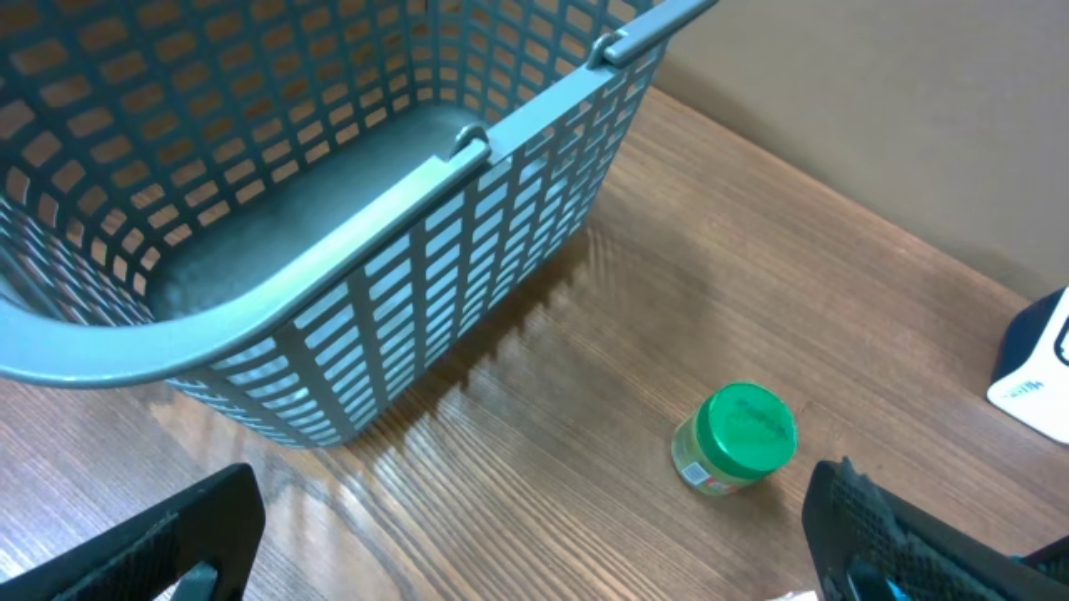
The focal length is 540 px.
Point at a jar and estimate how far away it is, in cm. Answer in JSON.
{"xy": [737, 439], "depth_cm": 37.6}
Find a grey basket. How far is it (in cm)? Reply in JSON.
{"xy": [303, 172], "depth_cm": 53.0}
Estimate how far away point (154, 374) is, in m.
0.159
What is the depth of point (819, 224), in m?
0.615
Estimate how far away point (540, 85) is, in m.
0.503
